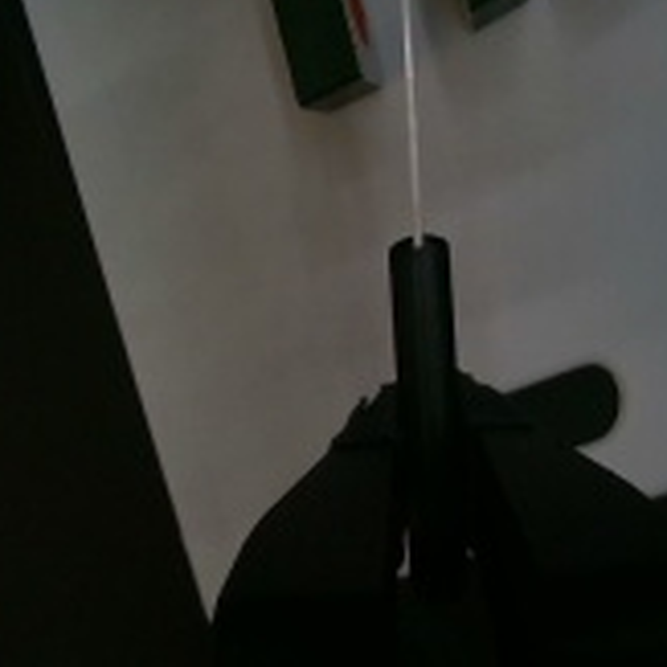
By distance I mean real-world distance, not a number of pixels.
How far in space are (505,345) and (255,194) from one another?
0.099m

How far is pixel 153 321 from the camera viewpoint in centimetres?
25.4

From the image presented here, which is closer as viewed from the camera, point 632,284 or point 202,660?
point 632,284

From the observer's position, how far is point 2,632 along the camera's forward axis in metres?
0.292

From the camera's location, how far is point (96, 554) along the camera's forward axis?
0.277 meters

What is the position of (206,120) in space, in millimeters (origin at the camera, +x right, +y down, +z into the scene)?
(-45, -58, 239)

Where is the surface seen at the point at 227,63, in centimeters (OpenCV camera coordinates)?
(-3.7, -7.2, 23.4)

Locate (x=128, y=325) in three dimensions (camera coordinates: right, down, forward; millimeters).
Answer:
(-78, -2, 257)

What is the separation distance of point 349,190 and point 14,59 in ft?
0.440

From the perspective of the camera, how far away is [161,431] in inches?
10.23

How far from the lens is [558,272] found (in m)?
0.218

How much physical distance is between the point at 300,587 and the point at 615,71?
182 mm

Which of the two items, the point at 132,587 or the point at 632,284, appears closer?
the point at 632,284

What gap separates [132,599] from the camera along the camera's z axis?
0.904 ft

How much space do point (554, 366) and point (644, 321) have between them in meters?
0.033

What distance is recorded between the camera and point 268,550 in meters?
0.086

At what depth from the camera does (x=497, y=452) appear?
0.332ft

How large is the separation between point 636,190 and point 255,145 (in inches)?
5.27

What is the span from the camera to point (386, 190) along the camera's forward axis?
8.95 inches

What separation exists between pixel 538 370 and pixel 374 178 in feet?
0.256

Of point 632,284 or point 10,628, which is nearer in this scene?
point 632,284
